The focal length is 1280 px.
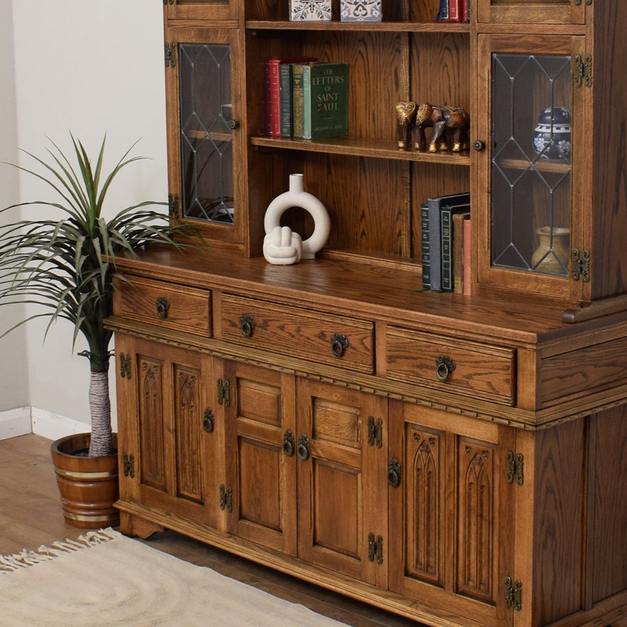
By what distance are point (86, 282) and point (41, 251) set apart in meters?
1.18

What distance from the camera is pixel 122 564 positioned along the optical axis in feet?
12.6

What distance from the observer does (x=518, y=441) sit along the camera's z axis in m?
2.96

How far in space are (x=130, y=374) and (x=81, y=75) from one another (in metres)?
1.33

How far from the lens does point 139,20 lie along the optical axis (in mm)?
4455

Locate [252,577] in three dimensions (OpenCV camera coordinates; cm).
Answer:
(-18, 77, 376)

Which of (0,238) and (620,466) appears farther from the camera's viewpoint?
(0,238)

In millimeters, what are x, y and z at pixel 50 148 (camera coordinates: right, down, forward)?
(-1011, -637, 4930)

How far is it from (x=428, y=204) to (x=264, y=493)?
0.96m

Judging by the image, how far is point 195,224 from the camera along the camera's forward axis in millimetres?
4023

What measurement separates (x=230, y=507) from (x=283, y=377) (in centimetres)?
49

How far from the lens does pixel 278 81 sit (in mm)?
3762

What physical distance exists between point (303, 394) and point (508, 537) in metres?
0.72

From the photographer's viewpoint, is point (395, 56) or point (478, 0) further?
point (395, 56)

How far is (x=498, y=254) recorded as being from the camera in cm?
317

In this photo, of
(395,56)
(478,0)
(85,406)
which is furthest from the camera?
(85,406)

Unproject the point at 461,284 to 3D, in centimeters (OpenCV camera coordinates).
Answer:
(38, -7, 330)

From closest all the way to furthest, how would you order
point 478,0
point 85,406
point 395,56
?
1. point 478,0
2. point 395,56
3. point 85,406

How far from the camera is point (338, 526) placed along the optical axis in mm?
3446

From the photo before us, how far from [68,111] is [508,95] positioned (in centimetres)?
225

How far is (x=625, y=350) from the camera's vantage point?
124 inches

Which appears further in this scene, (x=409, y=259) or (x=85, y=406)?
(x=85, y=406)

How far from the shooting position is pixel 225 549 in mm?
3780
